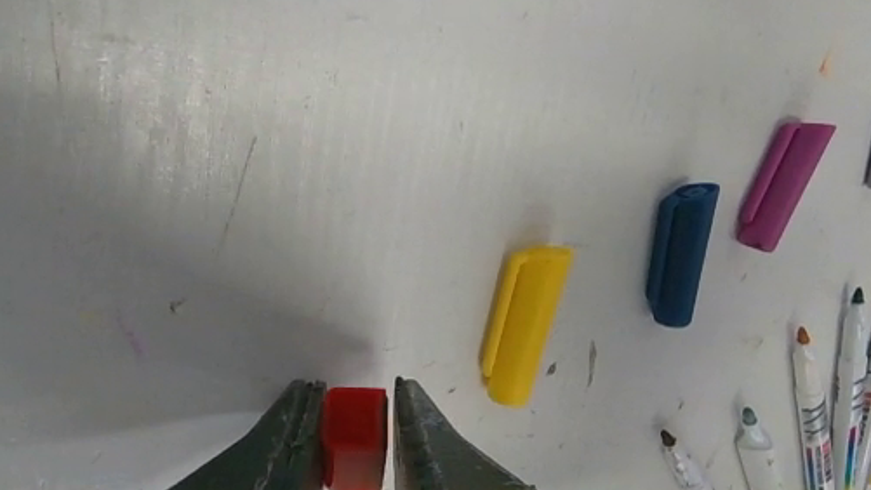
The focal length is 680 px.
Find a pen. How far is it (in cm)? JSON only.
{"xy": [807, 381], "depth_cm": 26.4}
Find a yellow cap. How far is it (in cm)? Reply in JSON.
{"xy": [534, 277], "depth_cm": 16.5}
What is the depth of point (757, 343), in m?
0.245
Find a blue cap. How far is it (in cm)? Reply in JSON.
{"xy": [684, 221], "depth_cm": 18.8}
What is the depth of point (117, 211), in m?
0.118
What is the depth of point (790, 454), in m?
0.293
